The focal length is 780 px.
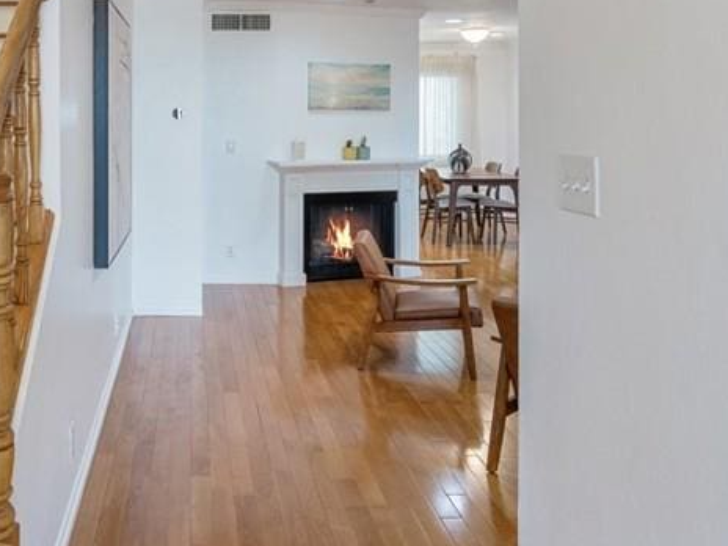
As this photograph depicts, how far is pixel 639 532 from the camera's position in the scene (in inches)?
64.0

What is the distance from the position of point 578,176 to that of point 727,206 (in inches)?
19.0

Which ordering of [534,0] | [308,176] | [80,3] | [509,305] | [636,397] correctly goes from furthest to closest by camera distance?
[308,176] > [509,305] > [80,3] > [534,0] > [636,397]

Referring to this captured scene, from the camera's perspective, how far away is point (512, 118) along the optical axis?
11.5m

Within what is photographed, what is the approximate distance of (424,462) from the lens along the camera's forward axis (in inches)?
134

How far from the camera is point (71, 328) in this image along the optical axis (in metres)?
2.67

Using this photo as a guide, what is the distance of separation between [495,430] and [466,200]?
23.4 ft

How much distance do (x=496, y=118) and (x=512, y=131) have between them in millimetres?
278

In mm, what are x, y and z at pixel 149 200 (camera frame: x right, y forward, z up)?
(-1536, 5389, 521)

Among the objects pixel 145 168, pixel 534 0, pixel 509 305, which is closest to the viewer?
pixel 534 0

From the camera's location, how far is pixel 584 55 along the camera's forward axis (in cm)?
174

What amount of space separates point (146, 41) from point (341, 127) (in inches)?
94.6

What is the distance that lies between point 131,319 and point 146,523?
110 inches

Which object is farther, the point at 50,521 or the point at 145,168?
the point at 145,168

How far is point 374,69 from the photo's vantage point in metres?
7.29

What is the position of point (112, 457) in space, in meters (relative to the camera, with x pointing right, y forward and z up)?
(-1.05, 3.17, -0.77)

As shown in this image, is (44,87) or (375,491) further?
(375,491)

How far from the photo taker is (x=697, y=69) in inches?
54.2

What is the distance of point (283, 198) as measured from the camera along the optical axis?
266 inches

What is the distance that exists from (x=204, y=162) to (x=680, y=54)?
562 centimetres

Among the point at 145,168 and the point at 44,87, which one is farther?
the point at 145,168

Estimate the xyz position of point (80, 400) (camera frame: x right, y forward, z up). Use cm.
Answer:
(-111, 294, -51)

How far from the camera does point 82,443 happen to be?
2.93m
